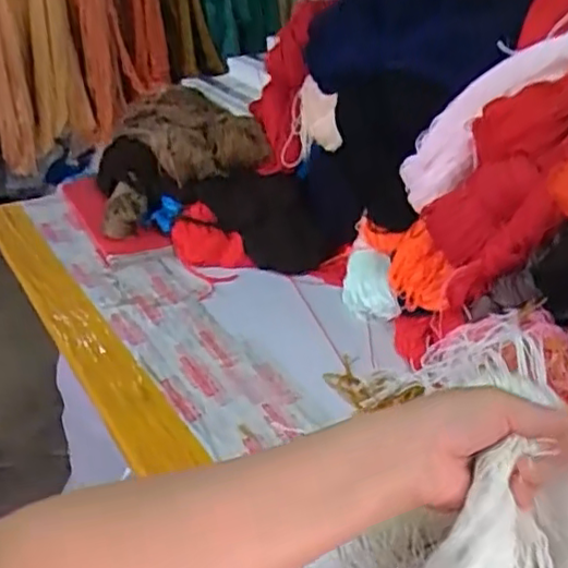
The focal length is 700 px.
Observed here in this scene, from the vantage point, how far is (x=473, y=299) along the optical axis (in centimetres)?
70.9

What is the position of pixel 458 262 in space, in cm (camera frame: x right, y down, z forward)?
(18.3, -2.3, 72.5)

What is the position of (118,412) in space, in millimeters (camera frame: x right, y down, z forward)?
(-164, 128, 697)

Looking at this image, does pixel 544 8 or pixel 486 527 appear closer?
pixel 486 527

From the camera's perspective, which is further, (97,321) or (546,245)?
(97,321)

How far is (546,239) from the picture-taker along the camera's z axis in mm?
656

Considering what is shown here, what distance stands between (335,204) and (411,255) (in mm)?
169

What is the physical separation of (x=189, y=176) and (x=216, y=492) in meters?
0.70

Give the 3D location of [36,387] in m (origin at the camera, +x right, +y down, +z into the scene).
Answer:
(-0.597, 0.254, 1.726)

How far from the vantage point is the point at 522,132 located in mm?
692

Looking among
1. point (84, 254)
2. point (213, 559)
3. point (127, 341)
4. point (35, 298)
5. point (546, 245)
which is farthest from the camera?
point (84, 254)

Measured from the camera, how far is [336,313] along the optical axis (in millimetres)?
889

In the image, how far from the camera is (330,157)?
0.93 meters

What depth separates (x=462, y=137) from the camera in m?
0.75

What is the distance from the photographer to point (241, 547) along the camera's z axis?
1.157ft

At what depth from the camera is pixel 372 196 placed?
920 mm

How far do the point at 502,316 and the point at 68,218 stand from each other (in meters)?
0.69

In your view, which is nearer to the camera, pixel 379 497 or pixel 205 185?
pixel 379 497

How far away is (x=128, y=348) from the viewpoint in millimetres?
795

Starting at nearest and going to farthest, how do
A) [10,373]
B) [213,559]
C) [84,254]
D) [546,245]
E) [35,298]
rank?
[213,559] → [546,245] → [35,298] → [84,254] → [10,373]

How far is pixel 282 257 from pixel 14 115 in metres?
1.87

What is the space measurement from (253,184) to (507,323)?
450 millimetres

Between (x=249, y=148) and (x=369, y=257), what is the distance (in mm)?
226
